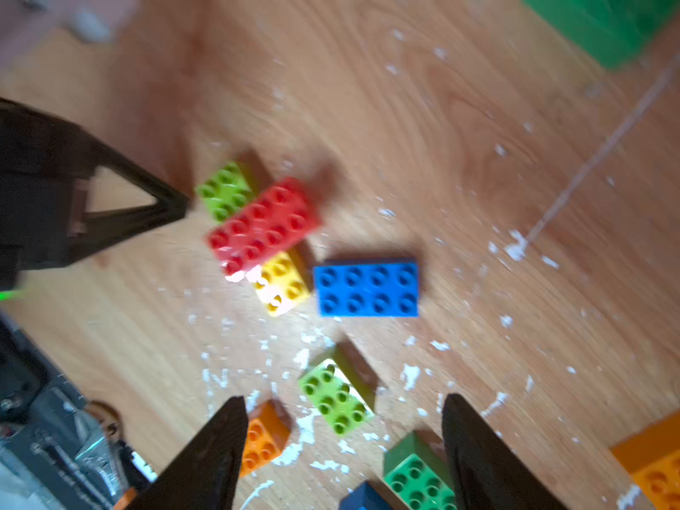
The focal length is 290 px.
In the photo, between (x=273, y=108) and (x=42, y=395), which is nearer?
(x=273, y=108)

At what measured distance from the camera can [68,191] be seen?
0.478ft

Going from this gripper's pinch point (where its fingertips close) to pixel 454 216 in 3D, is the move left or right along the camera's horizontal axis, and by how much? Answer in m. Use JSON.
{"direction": "right", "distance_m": 0.070}

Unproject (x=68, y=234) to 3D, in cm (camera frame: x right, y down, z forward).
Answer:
(-14.0, -1.0, 15.0)

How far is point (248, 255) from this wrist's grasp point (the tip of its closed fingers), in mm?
106

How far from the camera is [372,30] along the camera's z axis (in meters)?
0.170

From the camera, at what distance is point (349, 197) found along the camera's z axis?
19.0cm

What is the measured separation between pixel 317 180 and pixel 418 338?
4.81 inches

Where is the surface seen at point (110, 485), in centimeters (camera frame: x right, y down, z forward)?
(-20.9, 19.6, 26.9)

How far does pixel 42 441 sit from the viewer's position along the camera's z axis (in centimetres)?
28.9

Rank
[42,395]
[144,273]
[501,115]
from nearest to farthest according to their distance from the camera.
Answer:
[501,115] → [144,273] → [42,395]

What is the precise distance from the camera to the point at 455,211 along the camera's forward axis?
17.9 cm

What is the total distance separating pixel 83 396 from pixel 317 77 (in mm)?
330

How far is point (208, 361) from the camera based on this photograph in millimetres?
235

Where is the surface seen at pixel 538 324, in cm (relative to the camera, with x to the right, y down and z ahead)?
(12.7, 4.1, 18.2)

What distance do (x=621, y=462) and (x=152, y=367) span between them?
0.344 meters

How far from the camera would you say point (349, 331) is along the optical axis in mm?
207

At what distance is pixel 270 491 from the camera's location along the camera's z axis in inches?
9.72

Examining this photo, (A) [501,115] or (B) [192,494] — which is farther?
(A) [501,115]

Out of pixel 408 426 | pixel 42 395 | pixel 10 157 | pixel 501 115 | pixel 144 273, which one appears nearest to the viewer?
pixel 10 157

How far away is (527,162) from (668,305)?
11.4cm

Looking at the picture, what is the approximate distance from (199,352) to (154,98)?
182 millimetres

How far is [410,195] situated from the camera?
7.19 inches

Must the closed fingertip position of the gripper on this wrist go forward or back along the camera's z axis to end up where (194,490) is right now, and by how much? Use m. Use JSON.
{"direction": "back", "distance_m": 0.029}

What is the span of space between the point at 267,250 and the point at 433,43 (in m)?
0.150

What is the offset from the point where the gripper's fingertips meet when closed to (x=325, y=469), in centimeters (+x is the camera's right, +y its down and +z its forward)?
(-1.4, 11.1, 13.6)

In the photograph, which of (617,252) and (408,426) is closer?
(617,252)
